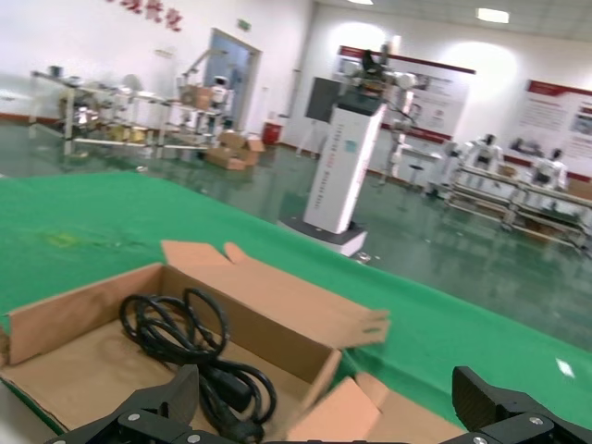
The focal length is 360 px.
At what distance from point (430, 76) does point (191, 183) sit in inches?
182.15

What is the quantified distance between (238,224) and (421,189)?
604.2 cm

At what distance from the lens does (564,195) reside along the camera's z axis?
525.5cm

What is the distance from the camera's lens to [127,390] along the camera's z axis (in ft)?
1.049

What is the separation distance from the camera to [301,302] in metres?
0.535

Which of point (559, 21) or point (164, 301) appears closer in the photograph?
point (164, 301)

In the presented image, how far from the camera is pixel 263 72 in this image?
651.3cm

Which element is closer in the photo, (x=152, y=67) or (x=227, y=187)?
(x=227, y=187)

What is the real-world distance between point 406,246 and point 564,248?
3207 mm

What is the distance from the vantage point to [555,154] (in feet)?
18.592

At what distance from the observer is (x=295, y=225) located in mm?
2550

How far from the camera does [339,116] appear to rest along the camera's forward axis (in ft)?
7.854

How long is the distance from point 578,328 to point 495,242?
6.293 ft

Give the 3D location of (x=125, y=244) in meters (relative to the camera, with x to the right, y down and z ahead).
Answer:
(-0.278, 0.033, 0.580)

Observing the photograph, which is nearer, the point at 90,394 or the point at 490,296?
the point at 90,394

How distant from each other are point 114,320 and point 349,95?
2.364 m

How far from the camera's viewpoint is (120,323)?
1.312 feet

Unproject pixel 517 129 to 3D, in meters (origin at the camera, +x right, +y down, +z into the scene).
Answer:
(3.572, -1.534, 5.842)

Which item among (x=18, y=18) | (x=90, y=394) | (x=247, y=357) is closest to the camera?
(x=90, y=394)

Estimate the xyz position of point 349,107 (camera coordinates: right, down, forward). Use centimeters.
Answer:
(33.5, -76.4, 237.6)

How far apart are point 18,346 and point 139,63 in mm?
5361

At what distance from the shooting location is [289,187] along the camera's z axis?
4.676m

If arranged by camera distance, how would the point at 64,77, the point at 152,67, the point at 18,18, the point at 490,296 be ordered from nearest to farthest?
the point at 490,296 < the point at 18,18 < the point at 64,77 < the point at 152,67
